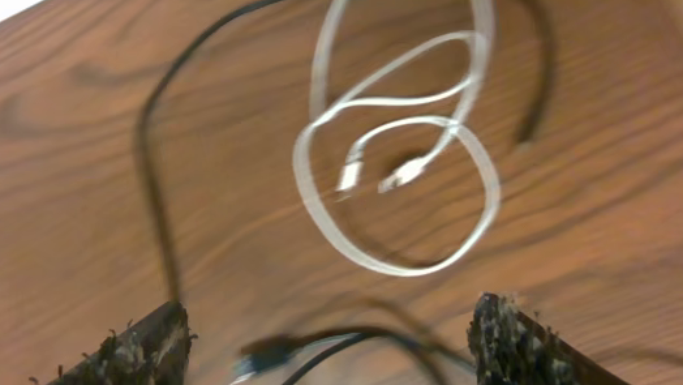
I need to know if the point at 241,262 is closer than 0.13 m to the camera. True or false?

false

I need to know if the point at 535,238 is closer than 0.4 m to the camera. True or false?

true

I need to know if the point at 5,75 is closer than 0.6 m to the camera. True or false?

true

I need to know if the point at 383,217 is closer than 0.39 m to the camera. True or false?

true

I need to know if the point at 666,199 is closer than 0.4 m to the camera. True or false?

true

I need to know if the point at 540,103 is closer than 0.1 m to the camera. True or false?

false

